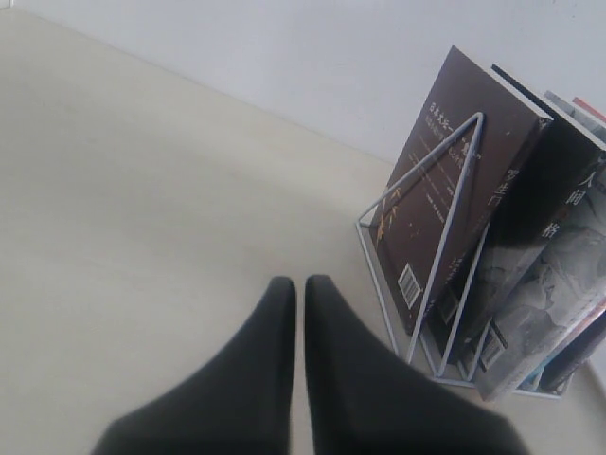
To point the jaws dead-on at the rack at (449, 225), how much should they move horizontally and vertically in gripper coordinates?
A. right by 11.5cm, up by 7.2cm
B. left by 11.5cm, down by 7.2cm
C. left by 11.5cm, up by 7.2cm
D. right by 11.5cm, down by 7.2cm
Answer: D
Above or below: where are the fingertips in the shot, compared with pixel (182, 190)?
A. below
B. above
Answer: A
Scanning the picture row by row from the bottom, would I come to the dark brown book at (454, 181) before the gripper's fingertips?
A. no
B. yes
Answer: A
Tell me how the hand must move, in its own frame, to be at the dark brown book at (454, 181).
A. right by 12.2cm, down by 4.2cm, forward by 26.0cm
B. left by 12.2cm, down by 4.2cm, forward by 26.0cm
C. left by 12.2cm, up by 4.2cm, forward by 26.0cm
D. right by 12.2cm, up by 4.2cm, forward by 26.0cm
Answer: A
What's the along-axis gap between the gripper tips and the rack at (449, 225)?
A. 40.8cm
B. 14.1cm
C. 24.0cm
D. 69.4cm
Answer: C
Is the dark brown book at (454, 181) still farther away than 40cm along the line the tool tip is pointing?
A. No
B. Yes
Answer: A
